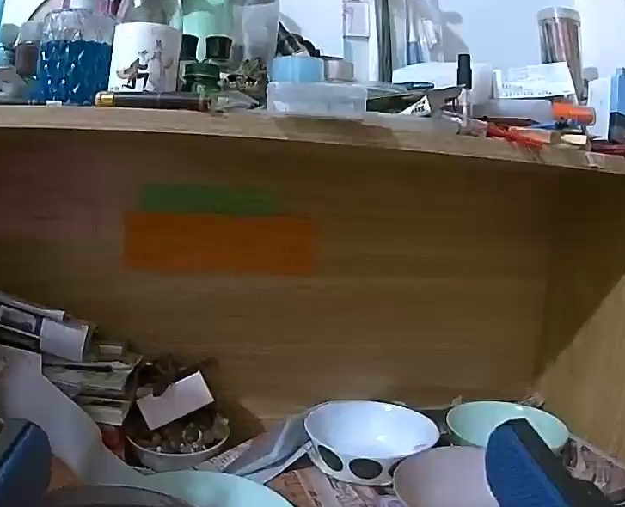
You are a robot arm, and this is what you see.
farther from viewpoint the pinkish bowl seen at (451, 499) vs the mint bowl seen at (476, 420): mint bowl
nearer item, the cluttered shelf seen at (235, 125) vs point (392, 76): cluttered shelf seen at (235, 125)
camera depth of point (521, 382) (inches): 25.5
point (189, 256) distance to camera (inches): 20.6
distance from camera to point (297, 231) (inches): 21.5
